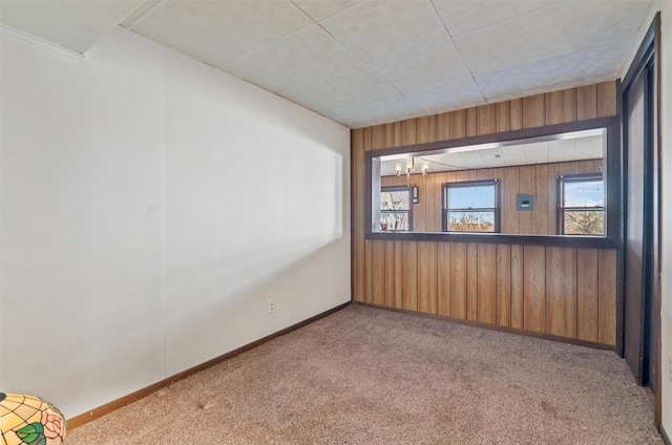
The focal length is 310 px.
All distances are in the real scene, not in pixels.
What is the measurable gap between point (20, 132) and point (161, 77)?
90 centimetres

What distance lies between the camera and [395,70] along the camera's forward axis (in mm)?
2578

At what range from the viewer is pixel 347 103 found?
331cm

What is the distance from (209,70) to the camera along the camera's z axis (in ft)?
8.16

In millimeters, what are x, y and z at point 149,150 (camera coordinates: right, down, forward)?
(-1263, -487, 2113)

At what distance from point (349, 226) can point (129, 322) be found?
110 inches

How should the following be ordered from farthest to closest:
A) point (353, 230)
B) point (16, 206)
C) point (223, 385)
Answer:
point (353, 230) > point (223, 385) > point (16, 206)

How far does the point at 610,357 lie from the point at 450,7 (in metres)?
3.02

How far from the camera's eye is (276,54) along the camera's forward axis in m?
2.31

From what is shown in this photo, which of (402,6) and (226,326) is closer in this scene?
(402,6)

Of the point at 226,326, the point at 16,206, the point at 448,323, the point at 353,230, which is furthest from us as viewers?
the point at 353,230

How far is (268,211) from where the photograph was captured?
3.00 m

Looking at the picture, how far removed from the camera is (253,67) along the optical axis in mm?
2514

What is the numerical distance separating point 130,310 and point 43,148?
41.3 inches

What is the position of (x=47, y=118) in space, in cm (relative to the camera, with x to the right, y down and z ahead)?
(-155, -56, 168)

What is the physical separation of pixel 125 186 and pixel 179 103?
732 millimetres

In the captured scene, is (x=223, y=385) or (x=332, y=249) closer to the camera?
(x=223, y=385)

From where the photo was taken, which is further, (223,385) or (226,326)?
(226,326)

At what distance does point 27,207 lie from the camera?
5.30 ft

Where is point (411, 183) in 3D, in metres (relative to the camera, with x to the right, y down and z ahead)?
(1.90, -1.00, 7.89)

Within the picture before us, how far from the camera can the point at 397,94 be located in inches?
121

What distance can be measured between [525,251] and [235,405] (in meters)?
3.00

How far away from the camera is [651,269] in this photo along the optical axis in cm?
204
